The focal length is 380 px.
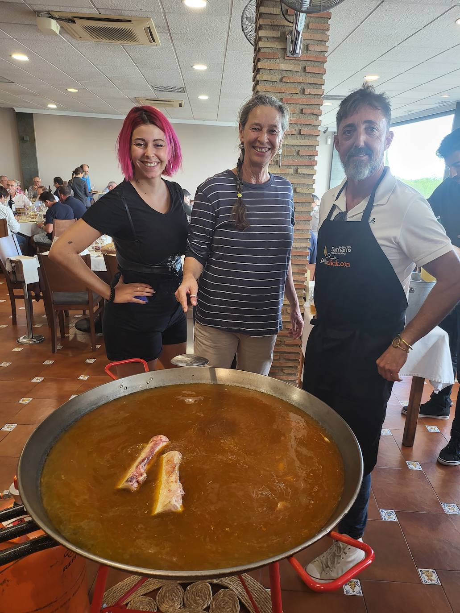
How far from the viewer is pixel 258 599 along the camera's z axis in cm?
155

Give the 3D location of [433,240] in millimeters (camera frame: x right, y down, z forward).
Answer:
(693, -224, 1284)

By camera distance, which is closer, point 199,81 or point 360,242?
point 360,242

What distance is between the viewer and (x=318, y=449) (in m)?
1.13

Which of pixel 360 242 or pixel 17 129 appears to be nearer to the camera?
pixel 360 242

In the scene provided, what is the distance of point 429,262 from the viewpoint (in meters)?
1.31

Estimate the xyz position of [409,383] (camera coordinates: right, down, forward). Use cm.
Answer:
(171, 74, 359)

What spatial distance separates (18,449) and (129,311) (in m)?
1.43

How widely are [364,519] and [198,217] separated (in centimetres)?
154

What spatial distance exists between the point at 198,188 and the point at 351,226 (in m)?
0.77

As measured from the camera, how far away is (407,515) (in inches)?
80.9

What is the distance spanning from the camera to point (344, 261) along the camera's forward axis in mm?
1469

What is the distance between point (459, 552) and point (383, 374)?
118cm

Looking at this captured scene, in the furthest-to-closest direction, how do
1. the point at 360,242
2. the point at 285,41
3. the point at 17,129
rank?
the point at 17,129 → the point at 285,41 → the point at 360,242

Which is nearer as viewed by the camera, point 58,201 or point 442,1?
point 442,1

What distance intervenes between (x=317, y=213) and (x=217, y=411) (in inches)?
251

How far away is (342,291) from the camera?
1480mm

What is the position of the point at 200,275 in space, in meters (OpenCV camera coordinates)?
(-0.14, -0.15, 1.81)

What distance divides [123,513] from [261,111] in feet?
5.21

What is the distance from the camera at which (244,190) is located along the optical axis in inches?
68.2

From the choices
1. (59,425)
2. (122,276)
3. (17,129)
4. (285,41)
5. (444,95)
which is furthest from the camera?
(17,129)

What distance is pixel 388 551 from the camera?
1.83m

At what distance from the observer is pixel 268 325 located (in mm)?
1846
